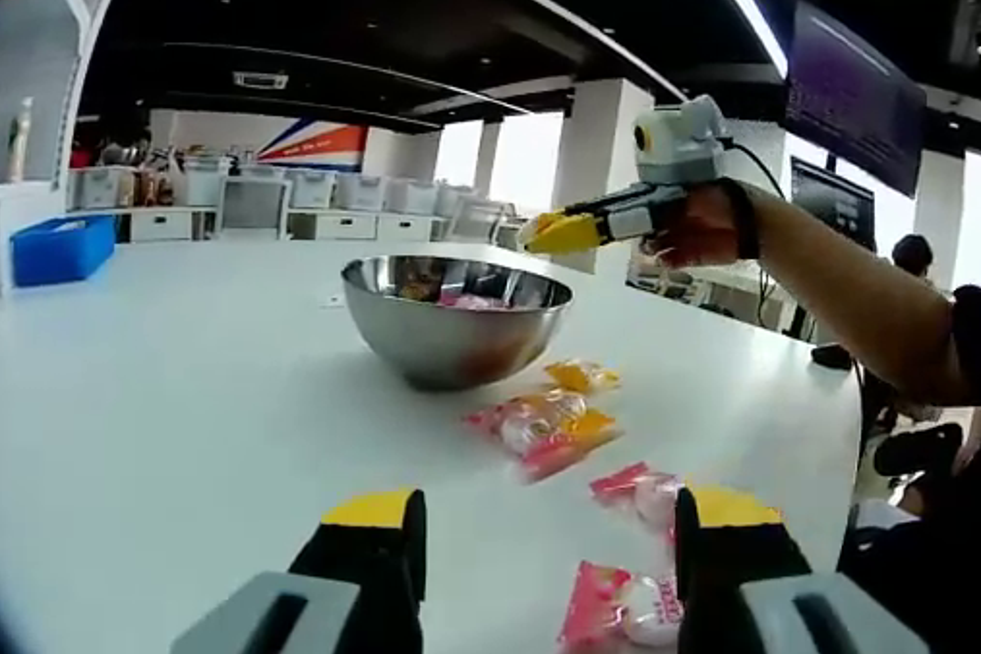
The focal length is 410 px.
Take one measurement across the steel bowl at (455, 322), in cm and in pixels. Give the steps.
Physical size ≈ 15.5 cm
Edges: (353, 317), (562, 317)
Apparent size = 562 - 353 = 209 px
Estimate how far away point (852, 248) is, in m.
0.30
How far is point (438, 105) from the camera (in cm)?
566.3
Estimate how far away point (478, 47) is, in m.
3.94
